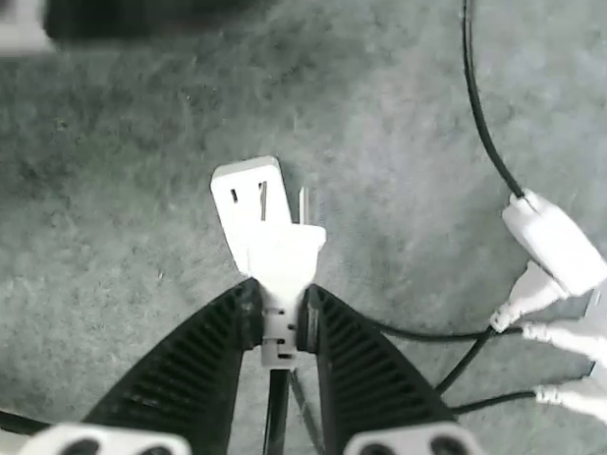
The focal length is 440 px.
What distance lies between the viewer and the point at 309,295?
12.6 cm

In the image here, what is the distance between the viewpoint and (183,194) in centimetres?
20.8

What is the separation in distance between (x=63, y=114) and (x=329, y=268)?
140mm

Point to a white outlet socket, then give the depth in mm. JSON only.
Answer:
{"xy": [246, 199], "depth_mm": 190}

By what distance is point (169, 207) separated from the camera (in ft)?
0.69

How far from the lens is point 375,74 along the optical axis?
19.4 centimetres

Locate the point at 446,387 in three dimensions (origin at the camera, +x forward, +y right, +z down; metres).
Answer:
(0.254, 0.082, 0.092)

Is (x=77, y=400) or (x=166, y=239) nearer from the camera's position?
(x=166, y=239)

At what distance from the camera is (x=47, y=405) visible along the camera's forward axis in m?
0.24

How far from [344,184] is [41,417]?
210 mm

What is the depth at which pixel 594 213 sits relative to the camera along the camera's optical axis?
0.23 meters

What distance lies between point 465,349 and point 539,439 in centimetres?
9.4

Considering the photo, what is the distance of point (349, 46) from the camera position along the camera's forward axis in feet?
0.62

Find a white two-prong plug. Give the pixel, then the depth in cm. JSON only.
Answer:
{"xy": [283, 260], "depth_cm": 13.1}

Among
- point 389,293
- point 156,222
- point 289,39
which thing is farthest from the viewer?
point 389,293

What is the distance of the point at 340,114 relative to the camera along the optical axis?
0.655 feet

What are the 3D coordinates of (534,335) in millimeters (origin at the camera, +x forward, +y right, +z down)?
(238, 125, 58)

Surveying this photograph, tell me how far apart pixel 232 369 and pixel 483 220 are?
0.542ft

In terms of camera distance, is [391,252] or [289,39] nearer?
[289,39]
